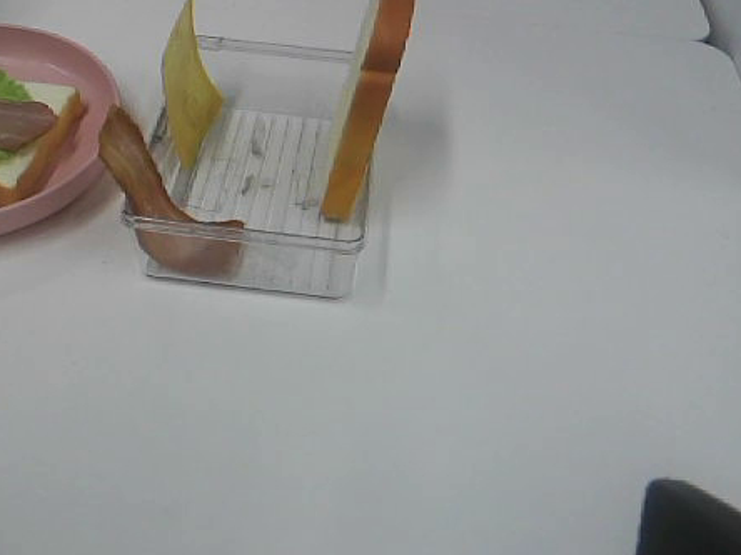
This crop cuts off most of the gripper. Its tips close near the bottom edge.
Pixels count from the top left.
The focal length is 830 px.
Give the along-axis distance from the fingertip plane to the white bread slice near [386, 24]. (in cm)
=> 34.3 centimeters forward.
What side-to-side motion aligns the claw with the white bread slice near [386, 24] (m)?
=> Maybe 0.049 meters right.
